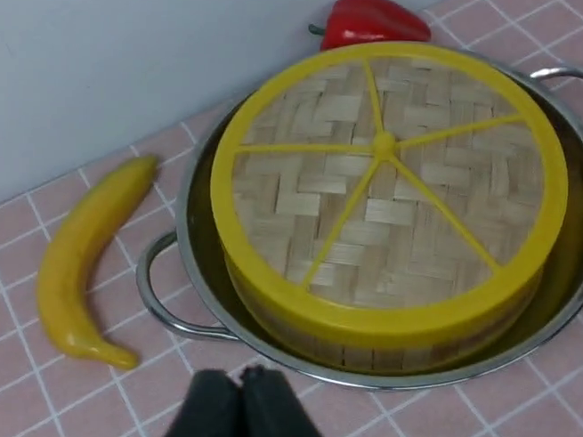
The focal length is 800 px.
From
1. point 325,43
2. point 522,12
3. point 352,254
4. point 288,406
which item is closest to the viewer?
point 288,406

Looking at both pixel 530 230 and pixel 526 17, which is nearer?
pixel 530 230

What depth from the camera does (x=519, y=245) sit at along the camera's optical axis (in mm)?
472

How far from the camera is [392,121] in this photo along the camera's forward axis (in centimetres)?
50.6

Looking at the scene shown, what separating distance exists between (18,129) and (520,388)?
402 millimetres

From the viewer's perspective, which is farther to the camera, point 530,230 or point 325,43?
point 325,43

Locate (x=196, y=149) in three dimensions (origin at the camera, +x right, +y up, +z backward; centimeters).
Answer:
(-6.7, 4.8, -56.3)

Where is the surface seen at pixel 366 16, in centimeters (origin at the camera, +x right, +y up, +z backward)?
(5.6, 15.3, -61.9)

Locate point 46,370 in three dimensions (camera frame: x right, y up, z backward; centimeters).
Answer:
(-17.2, -10.7, -55.3)

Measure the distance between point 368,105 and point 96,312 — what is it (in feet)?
0.801

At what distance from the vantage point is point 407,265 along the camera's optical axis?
18.14 inches

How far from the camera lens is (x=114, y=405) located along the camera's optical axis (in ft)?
1.749

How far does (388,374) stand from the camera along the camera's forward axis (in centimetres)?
47.4

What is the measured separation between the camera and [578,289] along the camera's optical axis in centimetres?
47.3

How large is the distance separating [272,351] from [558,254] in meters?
0.179

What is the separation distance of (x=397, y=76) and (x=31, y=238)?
307 millimetres

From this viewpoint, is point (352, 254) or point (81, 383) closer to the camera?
point (352, 254)

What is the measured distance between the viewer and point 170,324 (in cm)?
52.1

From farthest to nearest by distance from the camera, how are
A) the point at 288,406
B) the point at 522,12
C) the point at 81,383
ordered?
the point at 522,12, the point at 81,383, the point at 288,406

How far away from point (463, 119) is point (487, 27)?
0.745 feet

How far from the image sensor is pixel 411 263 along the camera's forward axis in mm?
461

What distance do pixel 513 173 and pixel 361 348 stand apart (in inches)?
5.51

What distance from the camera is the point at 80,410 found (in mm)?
534
